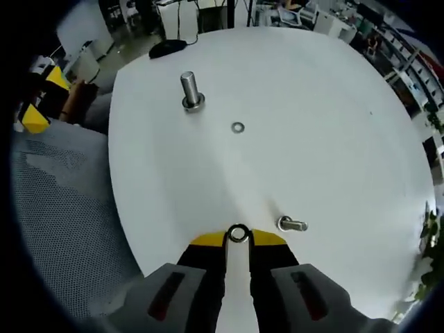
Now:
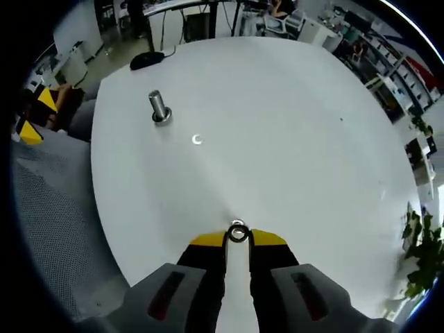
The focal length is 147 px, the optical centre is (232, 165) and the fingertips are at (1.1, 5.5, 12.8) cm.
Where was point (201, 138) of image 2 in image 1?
[242, 126]
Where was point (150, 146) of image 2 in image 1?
[180, 135]
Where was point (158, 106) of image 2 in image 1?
[191, 90]
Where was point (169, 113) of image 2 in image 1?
[202, 99]
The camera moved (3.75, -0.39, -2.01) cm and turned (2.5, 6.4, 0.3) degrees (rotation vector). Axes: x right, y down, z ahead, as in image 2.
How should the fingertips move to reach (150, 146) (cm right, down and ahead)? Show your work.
In image 1: (180, 135)
Lens distortion: too large to triangulate
Estimated depth ≈ 21.9 cm
Right of the camera ≈ -13.7 cm
Down from the camera ≈ -3.2 cm
Offset = (right, down, depth) − fingertips = (-13.7, -3.2, 21.9) − (1.1, 5.5, 12.8) = (-14.8, -8.7, 9.1) cm
If I closed now, would that point be between the fingertips? no
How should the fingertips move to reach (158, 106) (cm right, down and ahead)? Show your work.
In image 1: (191, 90)
Lens distortion: too large to triangulate
Estimated depth ≈ 19.8 cm
Right of the camera ≈ -11.7 cm
Down from the camera ≈ -9.4 cm
Offset = (right, down, depth) − fingertips = (-11.7, -9.4, 19.8) − (1.1, 5.5, 12.8) = (-12.8, -14.9, 7.0) cm
If I closed now, would that point be between the fingertips? no
